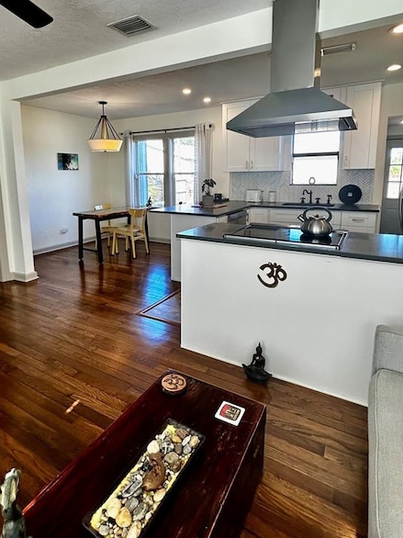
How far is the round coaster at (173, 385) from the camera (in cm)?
155.4
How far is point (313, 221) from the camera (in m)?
2.156
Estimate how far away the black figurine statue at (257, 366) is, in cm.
219.9
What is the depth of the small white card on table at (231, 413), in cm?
138.3
